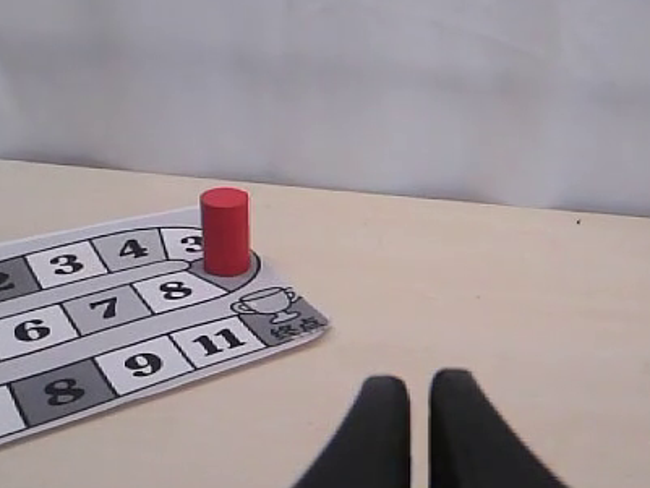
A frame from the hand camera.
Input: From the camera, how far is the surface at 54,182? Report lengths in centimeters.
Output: 70.3 cm
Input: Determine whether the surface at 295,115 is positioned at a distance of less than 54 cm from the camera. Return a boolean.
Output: false
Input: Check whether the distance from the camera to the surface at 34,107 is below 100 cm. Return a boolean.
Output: true
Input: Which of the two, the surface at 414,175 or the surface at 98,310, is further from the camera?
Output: the surface at 414,175
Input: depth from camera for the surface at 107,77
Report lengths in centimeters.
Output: 70.6 cm
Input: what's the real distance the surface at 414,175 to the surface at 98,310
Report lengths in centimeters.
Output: 30.6 cm
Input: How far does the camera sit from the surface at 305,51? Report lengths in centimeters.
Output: 67.1 cm
